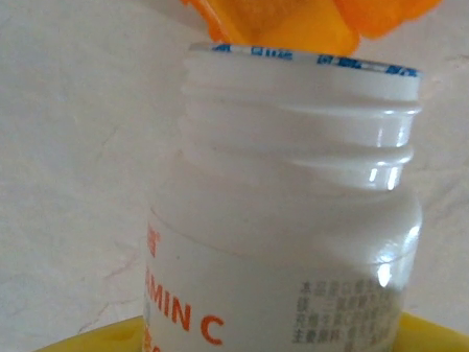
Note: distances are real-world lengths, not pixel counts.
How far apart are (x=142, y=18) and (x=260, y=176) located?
74 millimetres

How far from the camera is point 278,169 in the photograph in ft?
0.20

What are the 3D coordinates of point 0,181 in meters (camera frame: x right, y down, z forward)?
(-0.081, 0.002, 0.145)

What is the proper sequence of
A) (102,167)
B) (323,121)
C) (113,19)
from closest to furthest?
1. (323,121)
2. (113,19)
3. (102,167)

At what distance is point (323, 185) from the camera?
61 millimetres

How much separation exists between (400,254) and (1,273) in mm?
166

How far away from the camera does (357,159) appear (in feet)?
0.20

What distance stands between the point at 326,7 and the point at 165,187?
5.6 cm

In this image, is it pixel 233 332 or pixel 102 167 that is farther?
pixel 102 167

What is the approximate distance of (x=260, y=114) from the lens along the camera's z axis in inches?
2.36

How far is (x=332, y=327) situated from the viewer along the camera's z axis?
61 mm

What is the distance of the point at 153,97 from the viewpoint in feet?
0.42

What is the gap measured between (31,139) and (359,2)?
0.11m

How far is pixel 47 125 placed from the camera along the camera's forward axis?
0.13 metres

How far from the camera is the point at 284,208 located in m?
0.06

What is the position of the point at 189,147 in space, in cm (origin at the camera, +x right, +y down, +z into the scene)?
(-0.7, -0.5, 6.8)

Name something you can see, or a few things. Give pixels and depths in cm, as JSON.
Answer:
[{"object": "uncapped bottle", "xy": [280, 240], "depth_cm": 5.9}, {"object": "white bottle", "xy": [280, 271], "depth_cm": 5.9}]

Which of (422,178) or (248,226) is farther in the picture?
(422,178)
